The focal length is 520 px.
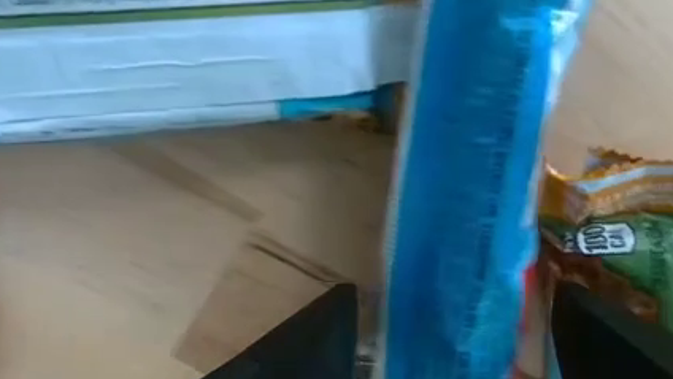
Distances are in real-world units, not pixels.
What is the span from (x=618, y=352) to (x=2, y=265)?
130 mm

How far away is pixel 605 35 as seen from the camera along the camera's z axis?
106 mm

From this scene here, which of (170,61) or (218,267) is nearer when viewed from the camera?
(170,61)

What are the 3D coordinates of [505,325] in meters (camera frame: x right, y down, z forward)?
(0.033, 0.026, 0.096)

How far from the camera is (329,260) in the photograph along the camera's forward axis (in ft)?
0.403

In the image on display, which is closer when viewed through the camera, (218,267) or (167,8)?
(167,8)

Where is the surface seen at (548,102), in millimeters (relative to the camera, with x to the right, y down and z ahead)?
(37, -15, 88)

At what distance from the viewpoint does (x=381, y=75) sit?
0.098m

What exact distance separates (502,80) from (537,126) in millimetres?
10

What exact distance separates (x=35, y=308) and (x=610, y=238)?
0.431 ft

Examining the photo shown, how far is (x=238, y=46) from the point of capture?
0.096 metres

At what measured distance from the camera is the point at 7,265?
12.7 cm

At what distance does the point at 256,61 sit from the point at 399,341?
0.205ft

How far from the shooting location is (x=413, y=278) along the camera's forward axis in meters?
0.102

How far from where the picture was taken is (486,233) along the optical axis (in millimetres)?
93

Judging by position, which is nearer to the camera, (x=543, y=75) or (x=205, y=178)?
(x=543, y=75)

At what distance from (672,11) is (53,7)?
0.119 m

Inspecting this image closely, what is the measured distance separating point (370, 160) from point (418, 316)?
0.036 metres

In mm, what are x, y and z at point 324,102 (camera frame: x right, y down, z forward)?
(-2, -16, 99)

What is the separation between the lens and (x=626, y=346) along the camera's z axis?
69 mm

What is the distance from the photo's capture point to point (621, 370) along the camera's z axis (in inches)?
2.76
